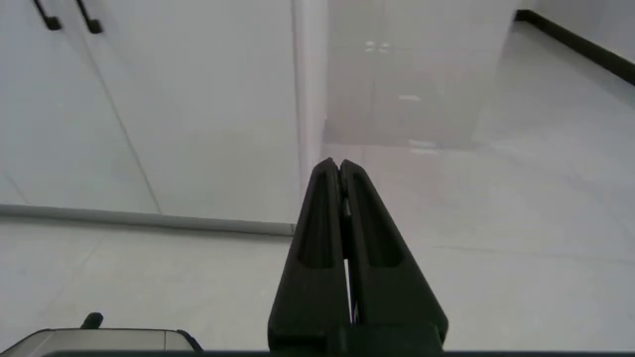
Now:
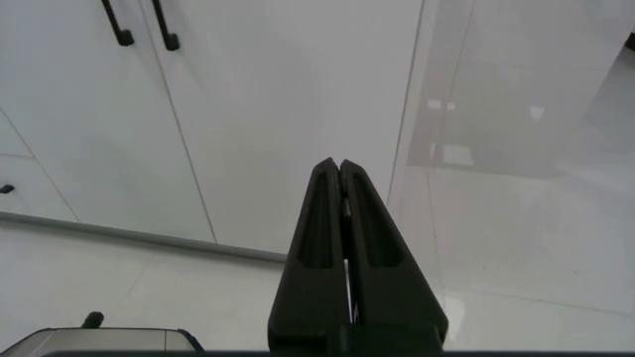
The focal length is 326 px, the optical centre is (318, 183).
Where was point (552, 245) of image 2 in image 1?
[466, 203]
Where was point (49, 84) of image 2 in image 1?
out of view
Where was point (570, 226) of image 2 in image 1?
[483, 187]
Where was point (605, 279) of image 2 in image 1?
[508, 227]
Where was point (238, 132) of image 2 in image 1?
[164, 105]
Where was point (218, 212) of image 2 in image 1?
[158, 184]
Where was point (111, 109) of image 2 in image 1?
[49, 91]
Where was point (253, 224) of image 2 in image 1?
[191, 193]
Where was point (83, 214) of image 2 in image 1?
[34, 198]
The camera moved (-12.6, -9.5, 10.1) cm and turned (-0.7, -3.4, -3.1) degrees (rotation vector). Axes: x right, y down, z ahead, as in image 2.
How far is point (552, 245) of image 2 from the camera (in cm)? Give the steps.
Same point in image 1: (466, 203)
Lens distortion: small
With the camera's turn undone = (466, 203) rotated by (0.7, 3.4, 3.1) degrees = (489, 208)
Disparity in x = 489 - 552 = -63 px
Pixels from centre = 489 - 318 = 171 px
Depth = (focal length * move right - pixels from centre * move ahead) / disparity = (326 * (-12.6) - 171 * 10.1) / (-63) = (-4107.6 - 1727.1) / (-63) = -5834.7 / (-63) = 92.6 cm
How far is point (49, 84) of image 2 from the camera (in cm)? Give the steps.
Same point in image 1: out of view, so can't triangulate
Estimated depth ~ 58.5 cm
